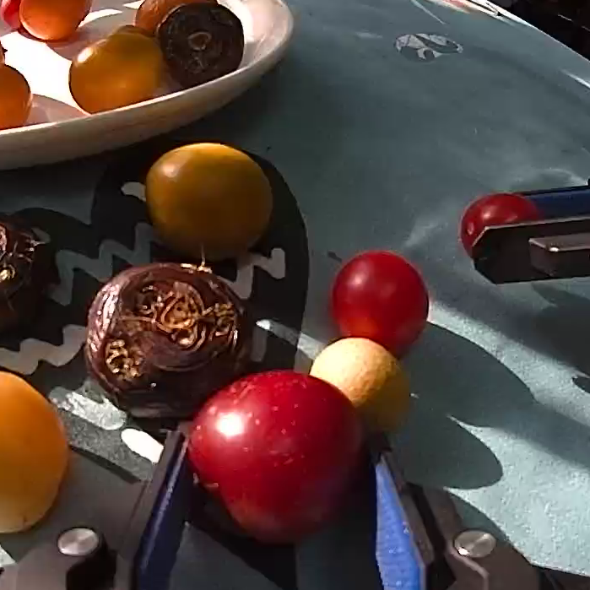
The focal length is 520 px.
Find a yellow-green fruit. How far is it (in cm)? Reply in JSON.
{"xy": [208, 196], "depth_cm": 15.6}
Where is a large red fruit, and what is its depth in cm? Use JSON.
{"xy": [274, 452], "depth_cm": 10.2}
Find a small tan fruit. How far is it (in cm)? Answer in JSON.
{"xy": [364, 380], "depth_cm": 13.0}
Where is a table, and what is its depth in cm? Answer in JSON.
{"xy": [500, 94], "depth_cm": 27.8}
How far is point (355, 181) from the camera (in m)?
0.213
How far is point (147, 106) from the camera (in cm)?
16.7
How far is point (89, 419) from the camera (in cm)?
13.5
